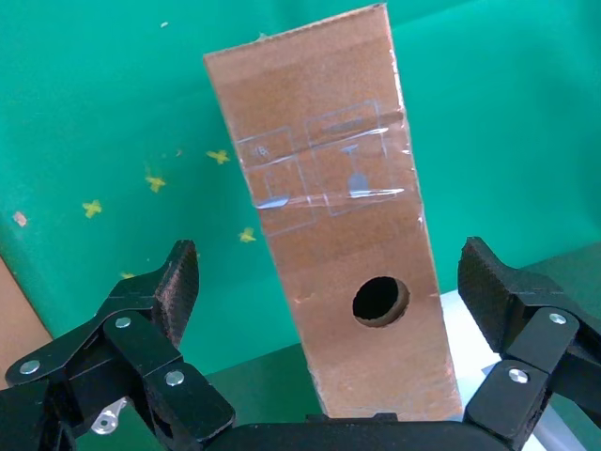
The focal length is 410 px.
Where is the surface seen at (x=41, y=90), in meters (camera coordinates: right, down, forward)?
(-0.171, -0.089, 0.269)

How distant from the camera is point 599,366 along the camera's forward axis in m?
0.095

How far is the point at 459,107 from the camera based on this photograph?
304 millimetres

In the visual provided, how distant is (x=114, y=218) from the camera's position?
30.4 centimetres

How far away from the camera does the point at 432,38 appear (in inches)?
11.20

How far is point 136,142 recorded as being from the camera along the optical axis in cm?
28.7

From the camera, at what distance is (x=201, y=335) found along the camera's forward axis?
35.2 centimetres

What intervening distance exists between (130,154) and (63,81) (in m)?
0.061

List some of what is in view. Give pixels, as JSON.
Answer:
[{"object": "clear tape", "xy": [326, 170]}]

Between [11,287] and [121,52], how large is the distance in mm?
197

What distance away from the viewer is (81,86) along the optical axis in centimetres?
27.1

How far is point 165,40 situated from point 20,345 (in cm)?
24.5

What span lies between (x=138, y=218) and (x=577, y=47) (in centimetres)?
35.0

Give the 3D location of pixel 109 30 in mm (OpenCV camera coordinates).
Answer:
(-122, -125, 262)

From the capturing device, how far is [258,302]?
347 millimetres
